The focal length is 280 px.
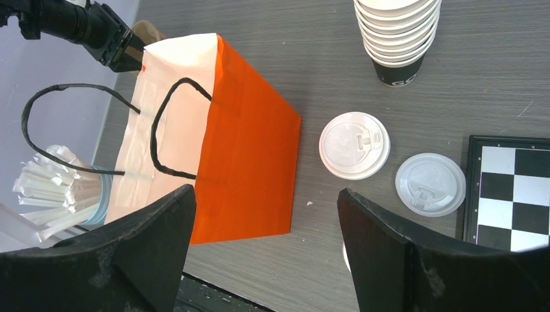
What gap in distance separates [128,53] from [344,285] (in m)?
0.55

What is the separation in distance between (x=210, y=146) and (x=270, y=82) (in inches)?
12.85

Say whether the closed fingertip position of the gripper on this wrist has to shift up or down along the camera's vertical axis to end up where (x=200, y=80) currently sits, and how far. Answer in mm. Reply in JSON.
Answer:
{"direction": "up", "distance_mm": 112}

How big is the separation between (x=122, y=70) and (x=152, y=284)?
1.772ft

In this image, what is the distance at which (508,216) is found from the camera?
359mm

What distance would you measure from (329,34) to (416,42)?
0.23m

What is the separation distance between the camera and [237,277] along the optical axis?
0.51m

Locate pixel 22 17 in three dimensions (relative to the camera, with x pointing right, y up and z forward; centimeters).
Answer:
(-34.0, 19.3, 37.9)

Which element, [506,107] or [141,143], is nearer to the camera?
[141,143]

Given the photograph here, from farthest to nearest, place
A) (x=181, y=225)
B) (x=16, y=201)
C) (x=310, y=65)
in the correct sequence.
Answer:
1. (x=16, y=201)
2. (x=310, y=65)
3. (x=181, y=225)

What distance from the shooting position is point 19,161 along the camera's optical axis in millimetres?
646

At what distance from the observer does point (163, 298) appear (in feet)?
0.35

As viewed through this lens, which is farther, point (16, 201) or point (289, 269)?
point (16, 201)

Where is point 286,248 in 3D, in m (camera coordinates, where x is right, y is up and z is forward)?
(0.026, -0.155, 0.489)

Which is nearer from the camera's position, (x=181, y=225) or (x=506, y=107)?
(x=181, y=225)

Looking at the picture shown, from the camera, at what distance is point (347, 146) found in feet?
1.19

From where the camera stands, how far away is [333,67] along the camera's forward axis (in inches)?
20.29

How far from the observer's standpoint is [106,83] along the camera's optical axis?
77.5 cm

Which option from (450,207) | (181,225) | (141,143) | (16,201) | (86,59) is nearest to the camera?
(181,225)

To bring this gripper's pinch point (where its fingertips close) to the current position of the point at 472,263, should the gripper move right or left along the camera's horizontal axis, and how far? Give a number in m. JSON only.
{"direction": "right", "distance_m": 0.040}

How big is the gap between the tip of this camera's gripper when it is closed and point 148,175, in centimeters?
22.9

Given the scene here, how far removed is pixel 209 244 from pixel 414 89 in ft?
1.52

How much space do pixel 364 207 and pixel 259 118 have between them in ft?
0.87

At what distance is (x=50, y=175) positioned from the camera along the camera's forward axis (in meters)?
0.43

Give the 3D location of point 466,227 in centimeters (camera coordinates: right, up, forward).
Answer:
(26.5, -9.3, 37.7)

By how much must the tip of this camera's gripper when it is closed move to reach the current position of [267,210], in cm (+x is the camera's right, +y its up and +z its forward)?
(-0.3, -5.6, 25.5)

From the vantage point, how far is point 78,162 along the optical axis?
17.01 inches
